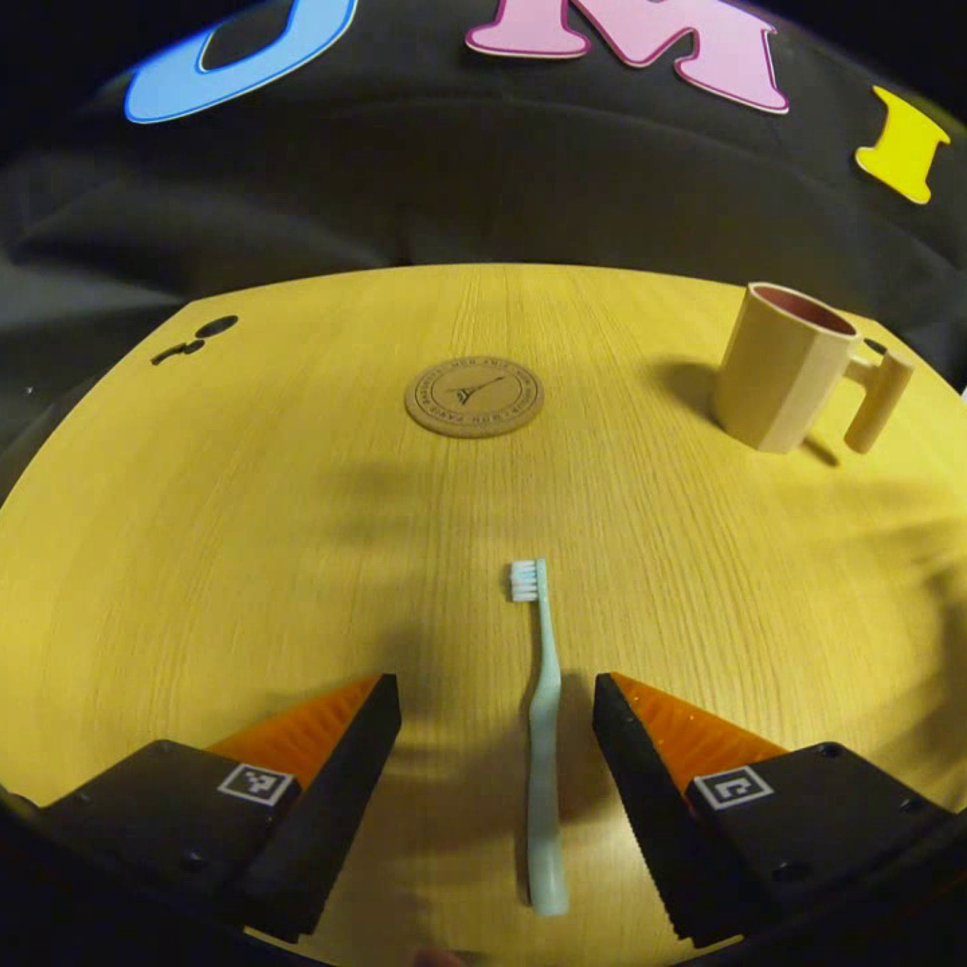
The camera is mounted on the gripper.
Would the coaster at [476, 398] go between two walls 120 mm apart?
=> Yes.
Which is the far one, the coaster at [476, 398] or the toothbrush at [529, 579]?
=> The coaster.
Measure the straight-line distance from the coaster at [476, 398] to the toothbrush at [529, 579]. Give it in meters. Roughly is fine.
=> 0.15 m.
